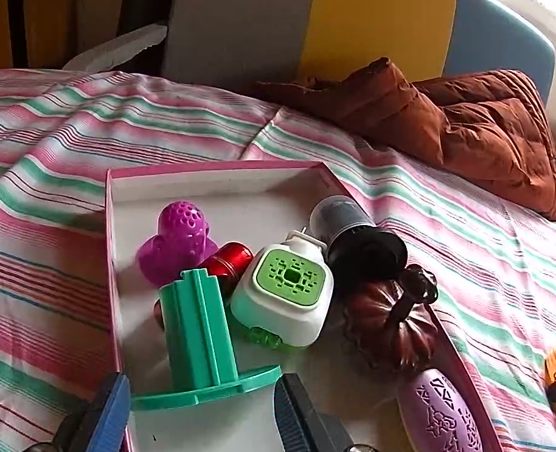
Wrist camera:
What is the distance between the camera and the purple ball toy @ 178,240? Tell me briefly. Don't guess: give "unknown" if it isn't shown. From the viewpoint of this photo, the purple ball toy @ 178,240 is 21.6 centimetres away.
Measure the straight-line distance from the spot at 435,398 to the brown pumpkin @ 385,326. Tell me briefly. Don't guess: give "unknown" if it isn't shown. Going straight from the spot at 435,398 to the brown pumpkin @ 385,326 covers 5.0 centimetres.
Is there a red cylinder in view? yes
